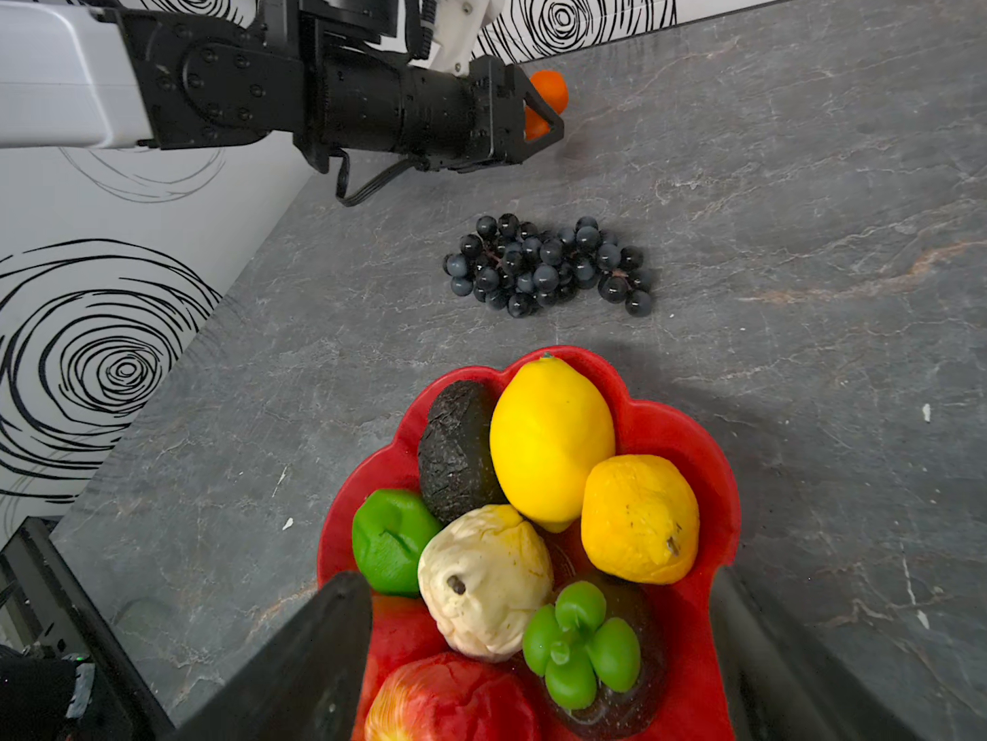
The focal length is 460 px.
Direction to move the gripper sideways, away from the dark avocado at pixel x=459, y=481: right.
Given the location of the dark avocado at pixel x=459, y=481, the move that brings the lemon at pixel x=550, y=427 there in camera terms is 51 millimeters left, 34 millimeters down and 27 millimeters forward.
